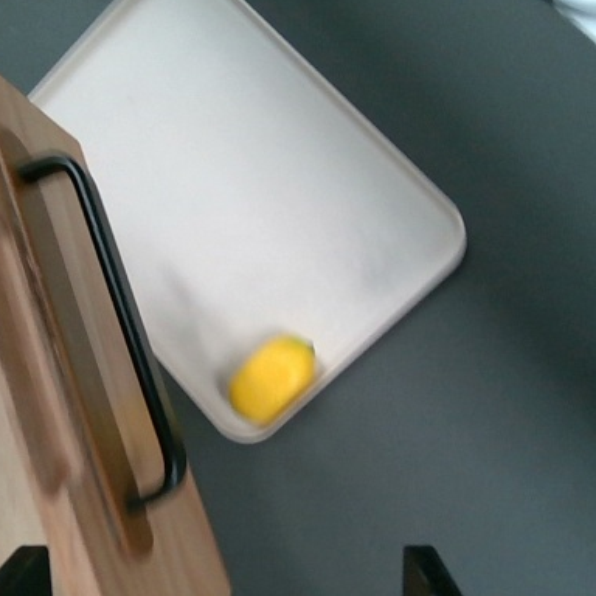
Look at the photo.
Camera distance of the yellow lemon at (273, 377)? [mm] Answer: About 474 mm
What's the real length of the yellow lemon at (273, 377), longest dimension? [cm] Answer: About 7.9 cm
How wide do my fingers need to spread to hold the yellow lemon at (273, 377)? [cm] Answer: About 4.8 cm
